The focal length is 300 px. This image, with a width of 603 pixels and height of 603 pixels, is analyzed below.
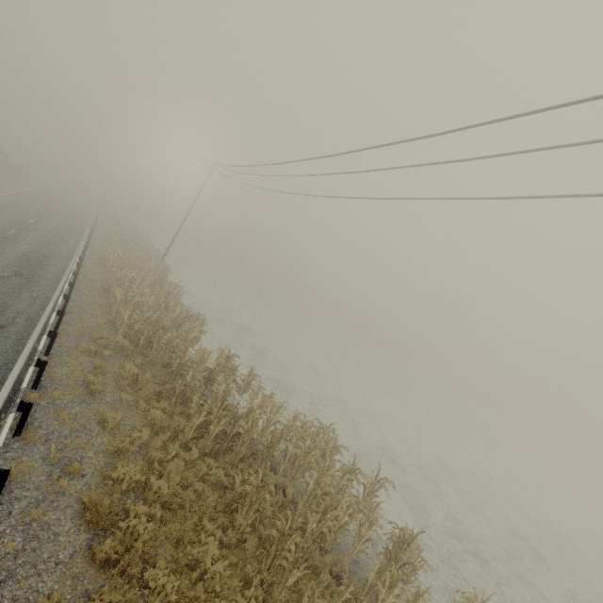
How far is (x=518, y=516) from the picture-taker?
56.7ft

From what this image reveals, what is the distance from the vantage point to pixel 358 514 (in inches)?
336

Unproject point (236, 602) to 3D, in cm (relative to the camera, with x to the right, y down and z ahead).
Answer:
(-135, 631, 632)

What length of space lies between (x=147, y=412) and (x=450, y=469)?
1864 centimetres

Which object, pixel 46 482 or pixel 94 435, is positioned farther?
pixel 94 435

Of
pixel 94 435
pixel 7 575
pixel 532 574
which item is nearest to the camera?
pixel 7 575

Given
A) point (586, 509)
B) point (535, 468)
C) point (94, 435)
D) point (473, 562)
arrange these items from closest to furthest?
point (94, 435) → point (473, 562) → point (586, 509) → point (535, 468)

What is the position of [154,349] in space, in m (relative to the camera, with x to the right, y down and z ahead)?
(-6.60, 2.14, 13.59)

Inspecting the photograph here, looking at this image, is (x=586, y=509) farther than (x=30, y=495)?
Yes

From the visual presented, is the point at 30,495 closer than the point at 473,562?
Yes

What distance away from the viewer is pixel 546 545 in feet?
51.0

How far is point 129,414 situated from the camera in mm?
9766

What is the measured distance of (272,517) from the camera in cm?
881

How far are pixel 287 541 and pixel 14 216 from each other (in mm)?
30837

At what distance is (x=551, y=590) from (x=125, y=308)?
22661 millimetres

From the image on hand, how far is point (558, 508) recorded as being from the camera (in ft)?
73.5

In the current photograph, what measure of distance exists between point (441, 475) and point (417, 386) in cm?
2755
